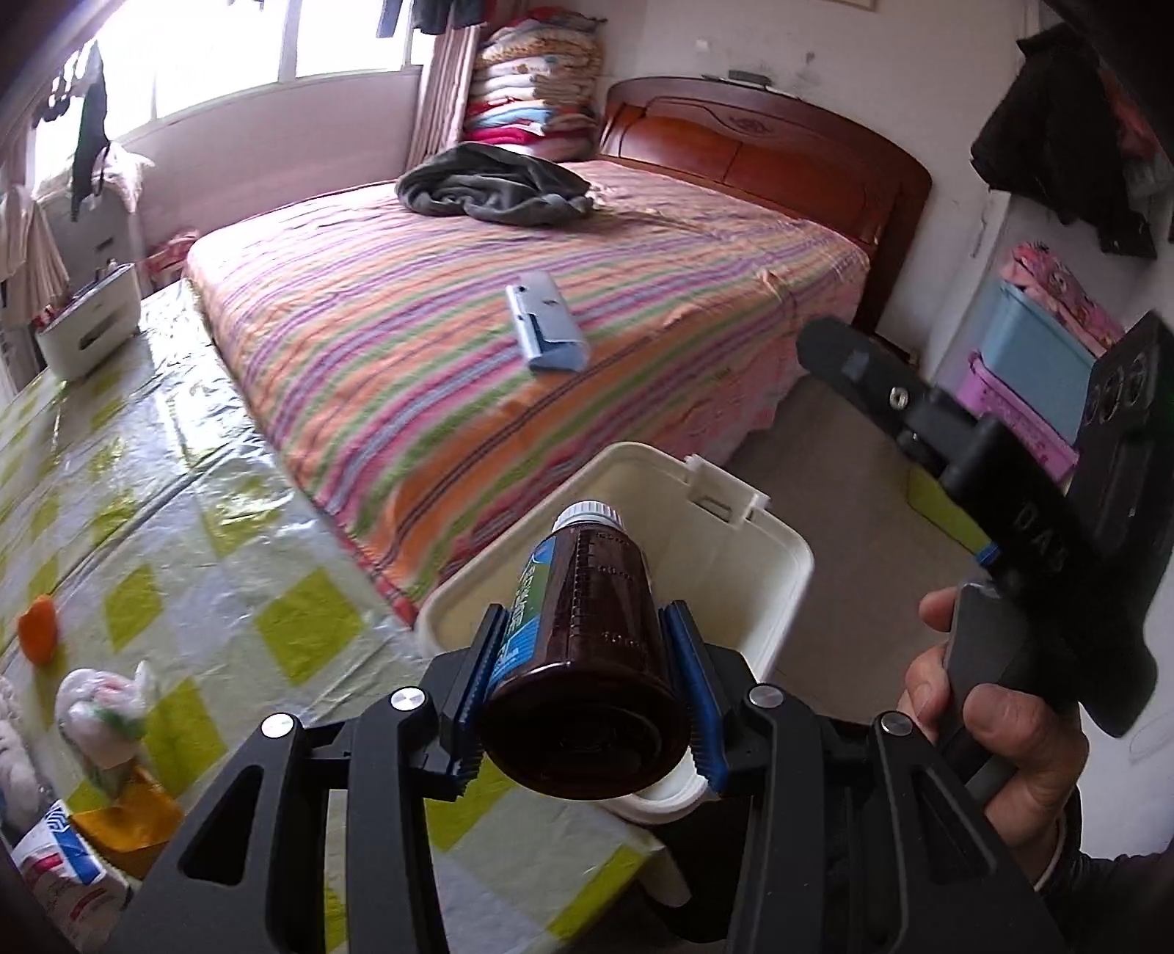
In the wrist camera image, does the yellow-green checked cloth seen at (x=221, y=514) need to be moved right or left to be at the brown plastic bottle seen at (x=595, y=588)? right
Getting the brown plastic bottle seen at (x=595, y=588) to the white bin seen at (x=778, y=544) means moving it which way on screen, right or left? right
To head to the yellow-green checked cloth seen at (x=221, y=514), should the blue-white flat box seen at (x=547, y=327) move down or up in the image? down
